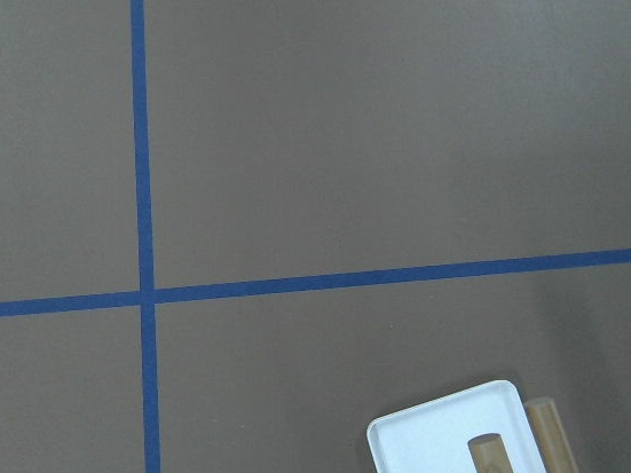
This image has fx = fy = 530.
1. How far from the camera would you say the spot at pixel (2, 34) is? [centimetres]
Looking through the camera, the spot at pixel (2, 34) is about 39.7 centimetres away.
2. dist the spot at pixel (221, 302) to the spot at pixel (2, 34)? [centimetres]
The direct distance between the spot at pixel (221, 302) and the spot at pixel (2, 34) works out to 26.4 centimetres.
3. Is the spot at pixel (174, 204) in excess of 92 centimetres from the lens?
No.
